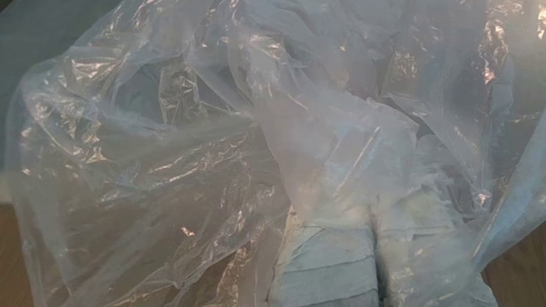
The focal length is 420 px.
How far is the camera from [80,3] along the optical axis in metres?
1.49

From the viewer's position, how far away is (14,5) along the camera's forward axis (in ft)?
4.95

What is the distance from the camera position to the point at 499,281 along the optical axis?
27.88 inches

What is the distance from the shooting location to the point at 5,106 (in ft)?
3.82

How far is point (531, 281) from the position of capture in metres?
0.71

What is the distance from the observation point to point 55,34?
1.37 meters
